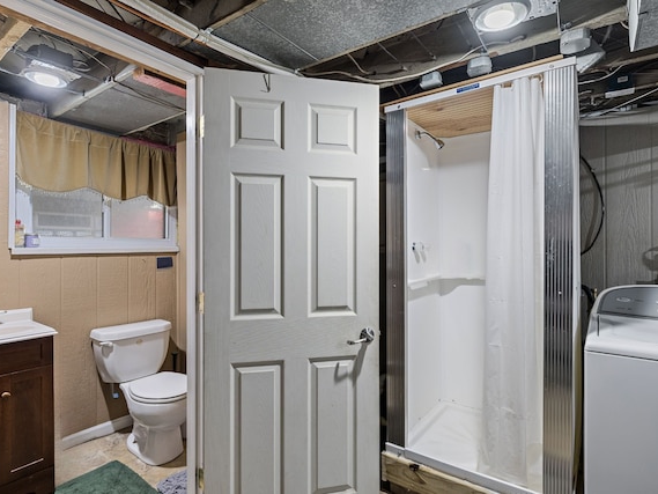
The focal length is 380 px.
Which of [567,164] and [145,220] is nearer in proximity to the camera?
[567,164]

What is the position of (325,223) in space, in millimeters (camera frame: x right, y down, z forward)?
(-17, -106, 1732)

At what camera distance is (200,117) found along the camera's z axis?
165cm

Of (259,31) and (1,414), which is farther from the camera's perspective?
(1,414)

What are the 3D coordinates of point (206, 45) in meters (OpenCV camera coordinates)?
(-0.50, -0.82, 1.53)

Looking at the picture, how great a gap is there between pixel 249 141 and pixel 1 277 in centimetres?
180

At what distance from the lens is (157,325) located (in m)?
2.74

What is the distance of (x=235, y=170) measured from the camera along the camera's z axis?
1.62 metres

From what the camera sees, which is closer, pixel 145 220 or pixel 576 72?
pixel 576 72

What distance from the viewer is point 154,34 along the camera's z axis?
1.64m

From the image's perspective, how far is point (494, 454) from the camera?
5.82 ft

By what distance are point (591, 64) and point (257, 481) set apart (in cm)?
226

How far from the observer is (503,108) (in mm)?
1771

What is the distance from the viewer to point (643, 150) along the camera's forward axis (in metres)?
2.06

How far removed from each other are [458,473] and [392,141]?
5.48 ft

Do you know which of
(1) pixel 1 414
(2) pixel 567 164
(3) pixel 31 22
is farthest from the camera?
(1) pixel 1 414

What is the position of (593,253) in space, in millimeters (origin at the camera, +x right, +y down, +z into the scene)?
(1498, 39, 2177)

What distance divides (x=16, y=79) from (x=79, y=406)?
83.4 inches

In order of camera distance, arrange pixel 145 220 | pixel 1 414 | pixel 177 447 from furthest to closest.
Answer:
pixel 145 220 > pixel 177 447 > pixel 1 414

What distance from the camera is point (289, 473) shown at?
1.69 m

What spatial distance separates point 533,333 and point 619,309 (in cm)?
43

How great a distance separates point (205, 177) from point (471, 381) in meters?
2.13

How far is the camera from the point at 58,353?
8.07ft
